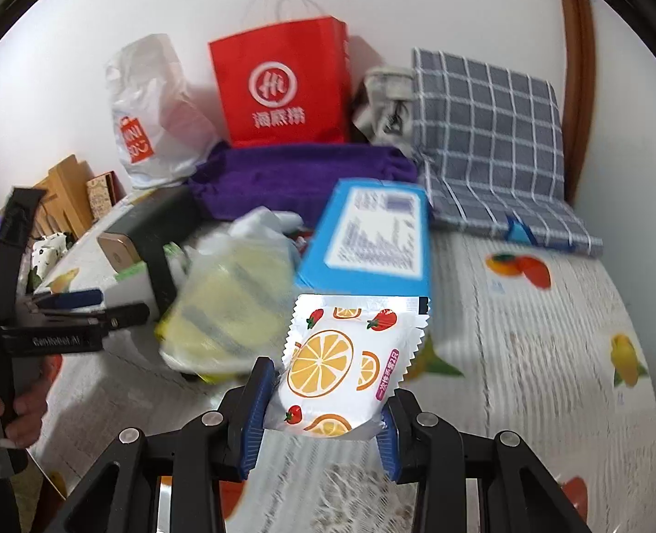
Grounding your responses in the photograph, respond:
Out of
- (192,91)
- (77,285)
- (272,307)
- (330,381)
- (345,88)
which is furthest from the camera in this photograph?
(192,91)

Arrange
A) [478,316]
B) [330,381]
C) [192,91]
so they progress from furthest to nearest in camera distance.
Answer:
[192,91] > [478,316] > [330,381]

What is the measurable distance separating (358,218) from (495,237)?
17.9 cm

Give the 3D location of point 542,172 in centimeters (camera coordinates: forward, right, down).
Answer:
(33.7, 33.9, -15.9)

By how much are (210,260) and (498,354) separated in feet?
0.756

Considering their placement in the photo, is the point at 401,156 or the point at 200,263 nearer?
the point at 200,263

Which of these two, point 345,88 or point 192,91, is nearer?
point 345,88

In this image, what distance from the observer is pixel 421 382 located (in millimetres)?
175

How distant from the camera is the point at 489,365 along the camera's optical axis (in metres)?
0.178

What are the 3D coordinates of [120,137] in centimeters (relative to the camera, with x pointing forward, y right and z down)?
(43.9, -43.4, -29.0)

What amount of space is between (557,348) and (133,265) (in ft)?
1.423

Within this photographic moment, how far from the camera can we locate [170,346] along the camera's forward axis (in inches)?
5.78

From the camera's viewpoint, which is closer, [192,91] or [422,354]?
[422,354]

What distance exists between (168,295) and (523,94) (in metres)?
0.546

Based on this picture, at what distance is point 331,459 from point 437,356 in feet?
0.344

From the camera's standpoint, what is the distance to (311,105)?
1.406 feet

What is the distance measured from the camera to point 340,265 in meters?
0.186

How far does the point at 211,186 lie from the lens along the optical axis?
43.6 centimetres

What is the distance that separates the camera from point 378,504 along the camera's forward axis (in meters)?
0.116

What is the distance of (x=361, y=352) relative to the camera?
0.098 m

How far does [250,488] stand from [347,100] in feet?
1.803

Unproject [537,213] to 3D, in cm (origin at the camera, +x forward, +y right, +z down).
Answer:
(29.6, 27.5, -7.7)

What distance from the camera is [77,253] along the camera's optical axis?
0.366 metres
